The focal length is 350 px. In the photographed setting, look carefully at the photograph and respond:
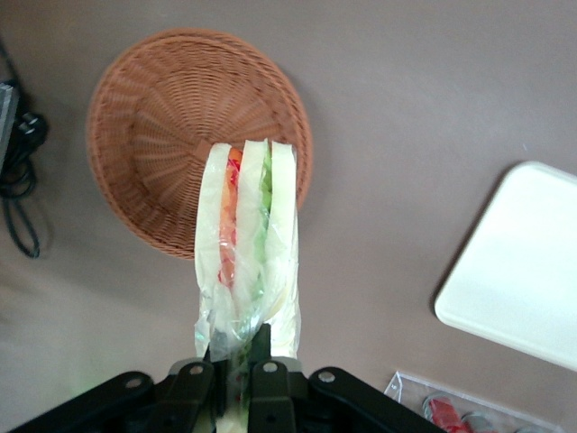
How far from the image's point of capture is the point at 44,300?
0.603 metres

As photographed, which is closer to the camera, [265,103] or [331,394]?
[331,394]

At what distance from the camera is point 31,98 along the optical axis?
1.626ft

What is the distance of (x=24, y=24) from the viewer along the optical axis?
0.466 metres

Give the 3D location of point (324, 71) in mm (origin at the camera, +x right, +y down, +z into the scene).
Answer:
(43, -195, 456)

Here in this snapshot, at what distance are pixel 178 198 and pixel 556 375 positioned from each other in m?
0.668

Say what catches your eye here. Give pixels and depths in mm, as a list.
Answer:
- sandwich (248, 239): 140 mm

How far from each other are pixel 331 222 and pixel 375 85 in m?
0.197

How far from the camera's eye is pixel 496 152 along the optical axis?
47.2 cm

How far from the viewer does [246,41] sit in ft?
1.480

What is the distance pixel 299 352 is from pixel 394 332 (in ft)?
0.530

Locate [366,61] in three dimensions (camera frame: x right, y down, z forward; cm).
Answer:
(9.7, -20.5, 44.9)

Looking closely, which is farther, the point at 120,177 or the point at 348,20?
the point at 120,177

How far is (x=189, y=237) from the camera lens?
0.508 metres

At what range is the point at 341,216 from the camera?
516mm

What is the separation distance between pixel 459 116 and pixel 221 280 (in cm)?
44.0

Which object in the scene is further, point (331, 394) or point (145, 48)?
point (145, 48)

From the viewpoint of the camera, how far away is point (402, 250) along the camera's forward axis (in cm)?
52.5
